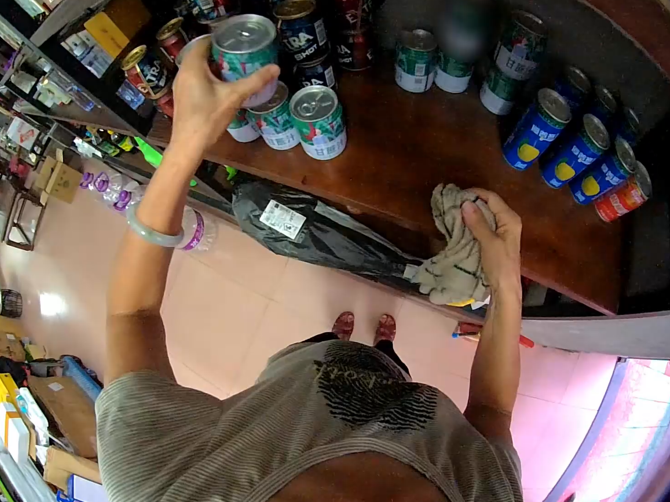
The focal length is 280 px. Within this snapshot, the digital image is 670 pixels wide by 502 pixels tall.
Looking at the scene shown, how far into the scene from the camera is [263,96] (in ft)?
0.884

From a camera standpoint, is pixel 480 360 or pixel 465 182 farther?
pixel 465 182

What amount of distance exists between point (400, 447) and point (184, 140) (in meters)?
0.328

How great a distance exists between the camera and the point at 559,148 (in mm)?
286

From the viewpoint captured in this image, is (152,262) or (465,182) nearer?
(152,262)

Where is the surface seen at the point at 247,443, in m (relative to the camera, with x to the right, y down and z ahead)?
(-0.062, 0.146, 0.167)

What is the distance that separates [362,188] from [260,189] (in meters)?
0.548

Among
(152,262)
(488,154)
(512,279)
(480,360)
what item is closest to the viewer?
(152,262)

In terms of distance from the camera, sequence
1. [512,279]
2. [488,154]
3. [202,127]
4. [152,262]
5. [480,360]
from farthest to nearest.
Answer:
[488,154]
[480,360]
[512,279]
[152,262]
[202,127]

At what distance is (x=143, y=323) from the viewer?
0.243 m

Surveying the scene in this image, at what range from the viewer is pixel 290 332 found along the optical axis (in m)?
1.283

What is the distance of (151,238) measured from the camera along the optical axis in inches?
8.84

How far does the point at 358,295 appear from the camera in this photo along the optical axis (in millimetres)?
1342

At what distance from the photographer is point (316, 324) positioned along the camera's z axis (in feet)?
4.239

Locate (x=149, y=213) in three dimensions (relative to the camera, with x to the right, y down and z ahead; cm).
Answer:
(-16.8, -3.3, 21.4)

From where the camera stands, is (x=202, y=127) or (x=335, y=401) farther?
(x=335, y=401)

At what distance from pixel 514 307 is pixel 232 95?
0.371 m

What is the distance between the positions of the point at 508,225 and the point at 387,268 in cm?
53.0

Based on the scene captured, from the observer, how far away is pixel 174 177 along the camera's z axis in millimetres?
206

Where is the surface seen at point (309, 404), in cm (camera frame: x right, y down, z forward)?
(-2.1, 14.7, 23.9)

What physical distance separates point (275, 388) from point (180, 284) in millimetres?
1436

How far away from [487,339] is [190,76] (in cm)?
44.8

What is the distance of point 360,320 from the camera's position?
130.4 cm
